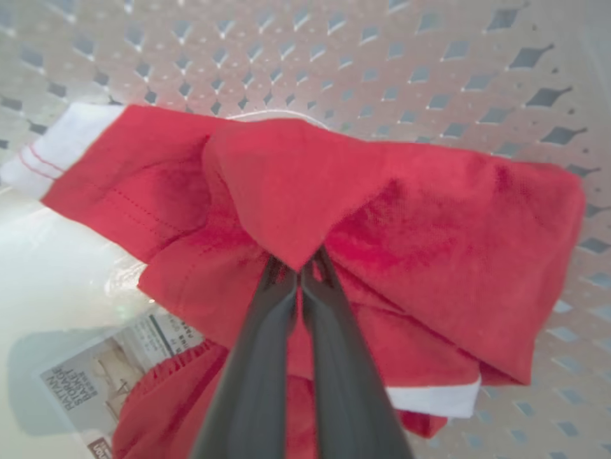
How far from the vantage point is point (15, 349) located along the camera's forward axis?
130 millimetres

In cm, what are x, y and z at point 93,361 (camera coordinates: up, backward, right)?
(-6.0, -14.0, -9.7)

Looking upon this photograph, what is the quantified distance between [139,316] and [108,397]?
0.040 m

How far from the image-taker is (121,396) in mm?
143

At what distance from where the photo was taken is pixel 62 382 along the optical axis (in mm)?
136

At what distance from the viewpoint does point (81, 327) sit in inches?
5.42

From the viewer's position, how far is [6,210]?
123 millimetres

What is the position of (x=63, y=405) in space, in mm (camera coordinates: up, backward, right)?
(-79, -137, -109)

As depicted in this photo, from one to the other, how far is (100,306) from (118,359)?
26 mm

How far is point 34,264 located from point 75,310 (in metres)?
0.026

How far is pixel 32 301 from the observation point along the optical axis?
13.0cm

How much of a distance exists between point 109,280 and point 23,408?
6.7cm

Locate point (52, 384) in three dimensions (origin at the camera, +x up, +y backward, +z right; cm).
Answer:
(-6.9, -13.5, -11.3)

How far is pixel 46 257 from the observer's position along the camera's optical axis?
0.131 metres

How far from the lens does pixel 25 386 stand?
132 mm

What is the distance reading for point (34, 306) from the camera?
0.429 ft

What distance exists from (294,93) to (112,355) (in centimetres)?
14.5
